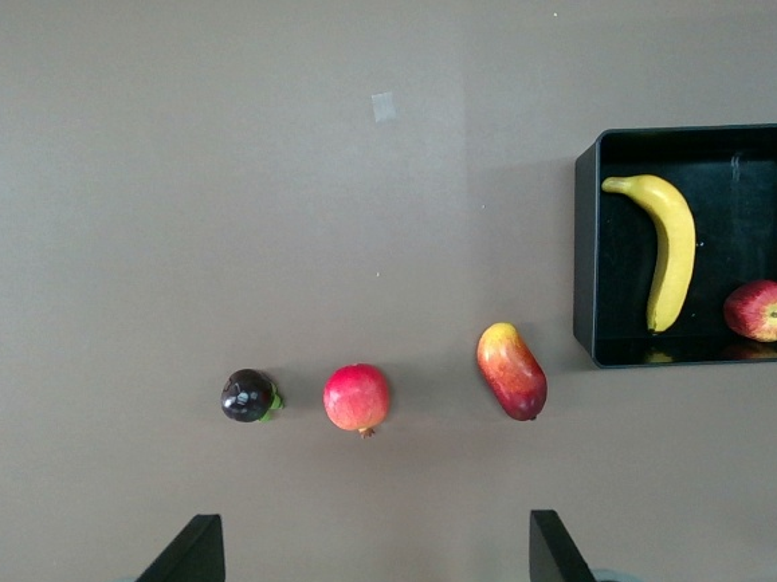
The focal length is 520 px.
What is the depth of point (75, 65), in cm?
58.0
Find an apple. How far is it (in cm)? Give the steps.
Position in the image: (764, 309)
Endpoints: (762, 279), (762, 341)
Span in pixels = 341 − 279 = 62 px
Real span ≈ 7.0 cm
Distance = focal length × real span / span in pixels = 520 × 7.0 / 62 = 58.7 cm
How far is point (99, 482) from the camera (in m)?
0.670
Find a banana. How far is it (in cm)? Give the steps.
Position in the image: (663, 201)
Endpoints: (638, 176), (681, 306)
Span in pixels = √((681 − 638)² + (306 − 176)²) = 137 px
Real span ≈ 15.6 cm
Distance = focal length × real span / span in pixels = 520 × 15.6 / 137 = 59.2 cm
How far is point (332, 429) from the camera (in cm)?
65.8
